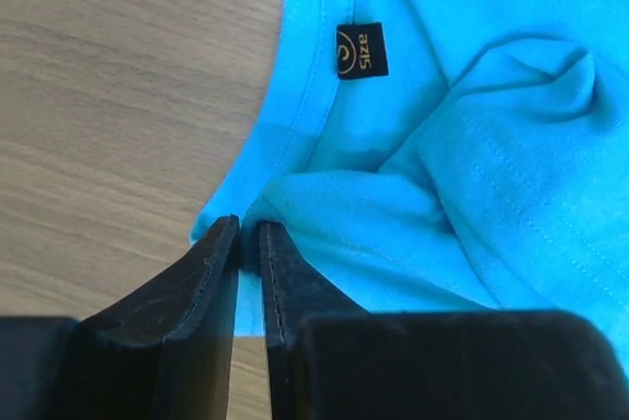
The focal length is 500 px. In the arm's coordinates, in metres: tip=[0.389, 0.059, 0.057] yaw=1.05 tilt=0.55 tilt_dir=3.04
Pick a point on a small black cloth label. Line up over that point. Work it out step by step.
Small black cloth label: pixel (360, 43)
Where the gripper would land: (265, 198)
Offset right in the image ≈ 0.028 m
Offset up in the image ≈ 0.050 m
Image right, in the arm's axes = (cos(yaw), sin(yaw)) = (cos(1.05), sin(1.05)) = (0.498, 0.867)
Image up, in the arm's axes = (-sin(yaw), cos(yaw)) = (-0.867, 0.498)
Move = offset right × image right + offset up × image up = 0.028 × (0.498, 0.867) + 0.050 × (-0.867, 0.498) = (-0.029, 0.049) m
New position = tip + move = (0.389, 0.059) + (-0.029, 0.049) = (0.360, 0.108) m
Distance to move = √((-0.029)² + 0.049²) = 0.057 m
Already lined up (within 0.02 m)? 0.057 ≥ 0.02, so no
